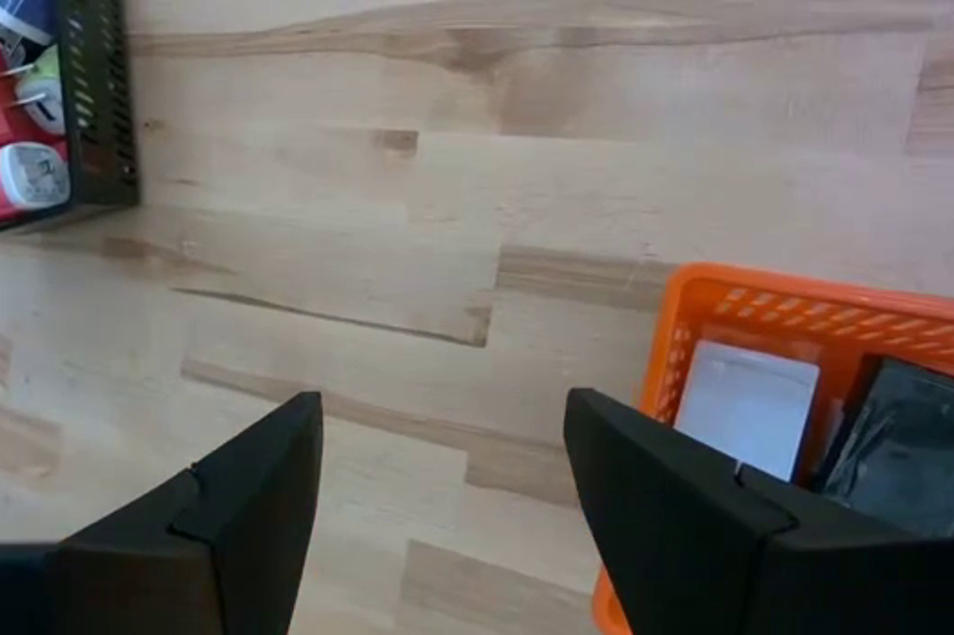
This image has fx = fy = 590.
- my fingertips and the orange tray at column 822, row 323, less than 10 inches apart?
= yes
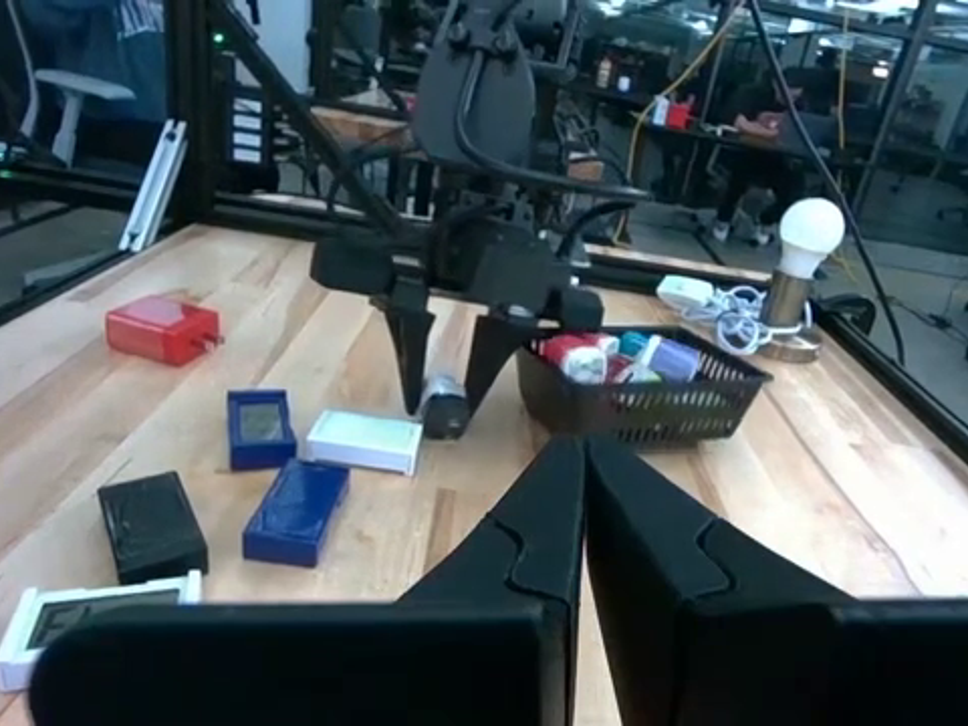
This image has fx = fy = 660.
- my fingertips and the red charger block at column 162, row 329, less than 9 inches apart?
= no
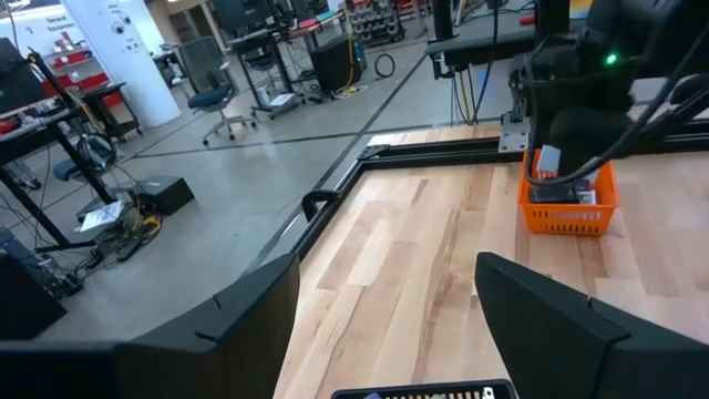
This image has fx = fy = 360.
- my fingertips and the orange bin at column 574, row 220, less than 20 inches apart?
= yes
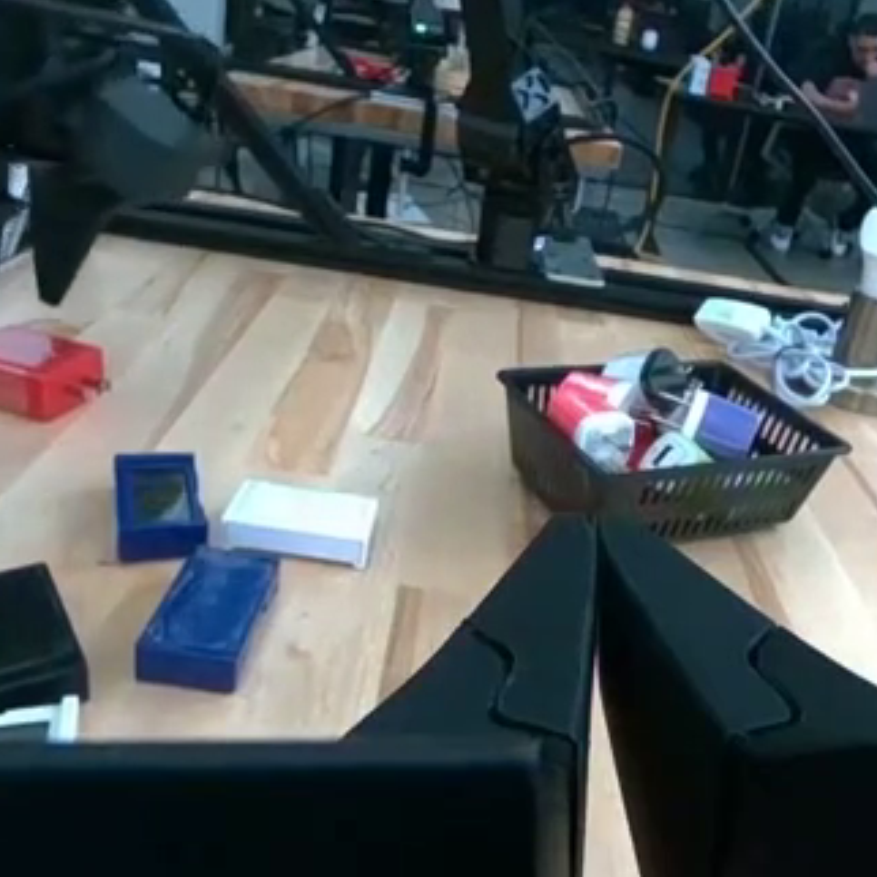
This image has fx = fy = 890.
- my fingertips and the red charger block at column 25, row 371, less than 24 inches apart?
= yes
